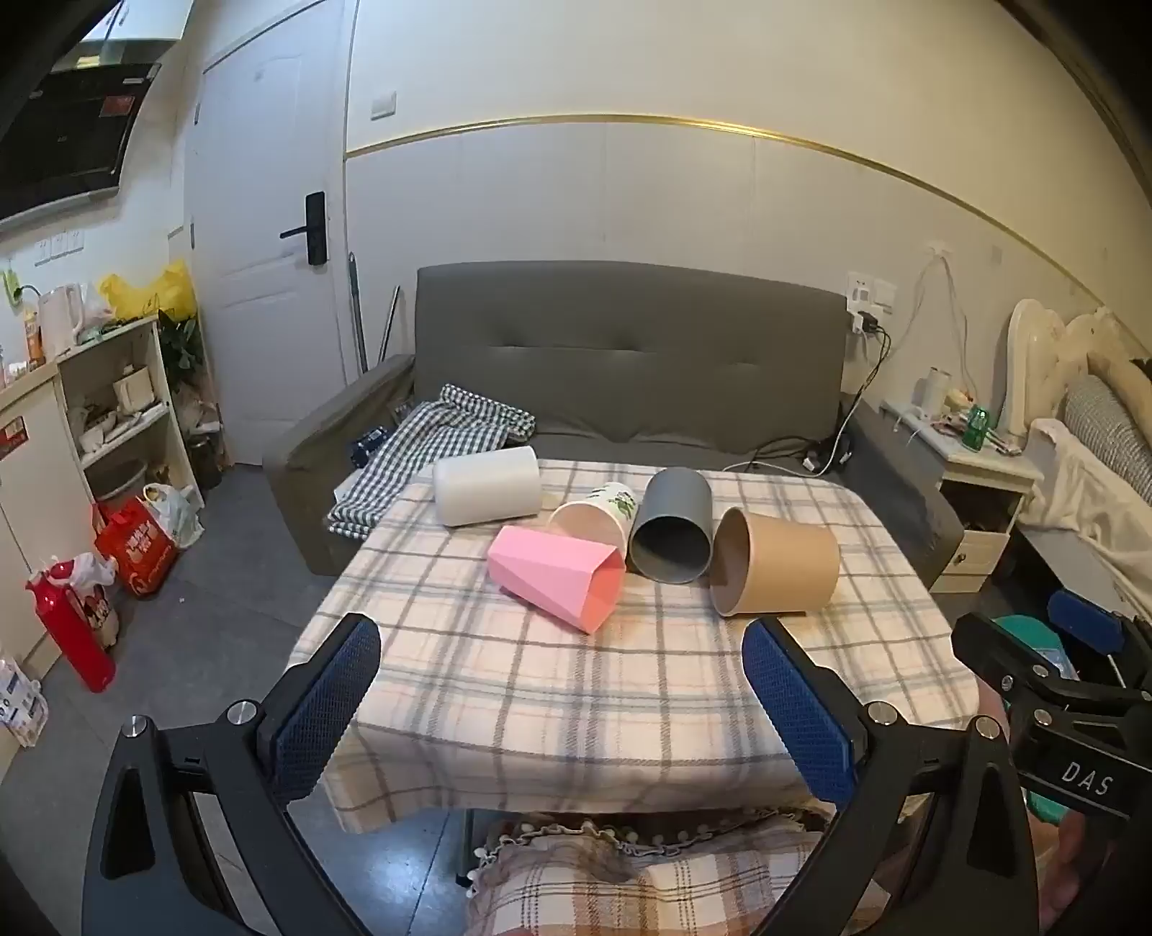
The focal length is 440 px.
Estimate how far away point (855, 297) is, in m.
0.929
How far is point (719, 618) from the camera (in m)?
0.333
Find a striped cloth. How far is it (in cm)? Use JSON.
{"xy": [458, 424], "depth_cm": 104.0}
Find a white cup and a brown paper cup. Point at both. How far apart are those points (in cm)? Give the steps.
White cup: pixel (602, 518), depth ≈ 35.1 cm
Brown paper cup: pixel (770, 564), depth ≈ 29.1 cm
Offset in the image plane ≈ 12.2 cm
Depth offset = 35.1 - 29.1 = 6.0 cm
Distance = √(offset in the image plane² + depth offset²) = √(12.2² + 6.0²) = 13.6 cm
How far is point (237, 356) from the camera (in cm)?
137.8
